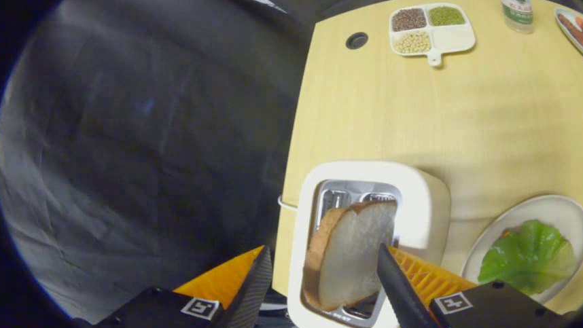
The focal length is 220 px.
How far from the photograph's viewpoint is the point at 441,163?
0.259m

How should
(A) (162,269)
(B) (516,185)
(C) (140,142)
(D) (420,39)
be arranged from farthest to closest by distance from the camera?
(A) (162,269)
(C) (140,142)
(D) (420,39)
(B) (516,185)

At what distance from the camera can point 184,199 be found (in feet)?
1.797

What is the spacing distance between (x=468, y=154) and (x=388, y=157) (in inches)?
4.96

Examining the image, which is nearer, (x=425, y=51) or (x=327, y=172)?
(x=327, y=172)

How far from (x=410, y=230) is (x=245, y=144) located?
544 mm

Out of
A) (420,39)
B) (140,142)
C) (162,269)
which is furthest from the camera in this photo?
(162,269)

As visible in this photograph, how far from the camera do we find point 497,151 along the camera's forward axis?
7.82 inches

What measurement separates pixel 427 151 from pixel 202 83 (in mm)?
526

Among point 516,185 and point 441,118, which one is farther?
point 441,118

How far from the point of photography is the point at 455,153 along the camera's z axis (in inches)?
9.65

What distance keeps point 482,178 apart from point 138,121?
670 millimetres

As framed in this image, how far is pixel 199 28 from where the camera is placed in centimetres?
43.8

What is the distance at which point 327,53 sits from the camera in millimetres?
475

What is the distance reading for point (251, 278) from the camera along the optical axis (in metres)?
0.103

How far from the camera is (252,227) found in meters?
0.695

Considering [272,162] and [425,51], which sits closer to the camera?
[425,51]

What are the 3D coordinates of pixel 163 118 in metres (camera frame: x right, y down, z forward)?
(-0.317, -0.124, 0.470)

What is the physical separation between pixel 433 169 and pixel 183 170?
548 millimetres

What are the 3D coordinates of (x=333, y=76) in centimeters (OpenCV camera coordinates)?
(8.4, -21.9, 44.3)

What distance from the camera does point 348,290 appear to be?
128 mm

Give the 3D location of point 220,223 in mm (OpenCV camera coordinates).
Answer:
(-217, 199, 624)

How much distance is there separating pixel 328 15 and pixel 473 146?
0.606 meters
